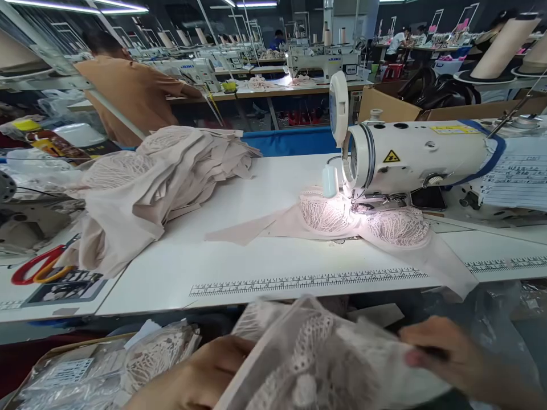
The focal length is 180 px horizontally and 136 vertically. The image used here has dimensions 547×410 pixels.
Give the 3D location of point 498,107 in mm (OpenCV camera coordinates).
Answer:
(536, -317, 314)

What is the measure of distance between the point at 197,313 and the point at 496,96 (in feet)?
4.80

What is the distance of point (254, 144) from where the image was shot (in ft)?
2.83

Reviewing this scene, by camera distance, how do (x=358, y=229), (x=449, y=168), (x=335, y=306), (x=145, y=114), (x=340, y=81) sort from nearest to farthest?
1. (x=449, y=168)
2. (x=340, y=81)
3. (x=358, y=229)
4. (x=335, y=306)
5. (x=145, y=114)

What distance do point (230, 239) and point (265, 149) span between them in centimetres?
63.5

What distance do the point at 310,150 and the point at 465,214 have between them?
0.65 m

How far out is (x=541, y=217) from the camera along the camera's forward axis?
0.25 metres

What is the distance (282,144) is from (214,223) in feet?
1.94

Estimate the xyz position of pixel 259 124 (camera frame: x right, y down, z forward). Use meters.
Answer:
(-0.175, -1.538, 2.714)

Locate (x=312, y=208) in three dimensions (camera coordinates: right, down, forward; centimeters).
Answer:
(9.2, 1.1, 40.6)

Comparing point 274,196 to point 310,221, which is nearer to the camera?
point 310,221

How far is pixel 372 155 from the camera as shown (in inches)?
7.57

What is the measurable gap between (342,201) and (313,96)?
1.72 meters

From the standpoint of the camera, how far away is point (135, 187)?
1.313ft

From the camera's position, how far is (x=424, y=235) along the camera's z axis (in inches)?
11.44

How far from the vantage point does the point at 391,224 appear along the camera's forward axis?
315mm

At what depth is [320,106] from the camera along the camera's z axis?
57.52 inches

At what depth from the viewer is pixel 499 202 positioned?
187 millimetres

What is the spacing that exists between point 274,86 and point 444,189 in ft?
5.33

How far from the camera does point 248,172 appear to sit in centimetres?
58.0

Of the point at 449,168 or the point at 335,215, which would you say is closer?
the point at 449,168

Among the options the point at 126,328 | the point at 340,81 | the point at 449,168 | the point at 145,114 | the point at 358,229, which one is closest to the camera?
the point at 449,168

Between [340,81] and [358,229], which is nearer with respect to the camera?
[340,81]
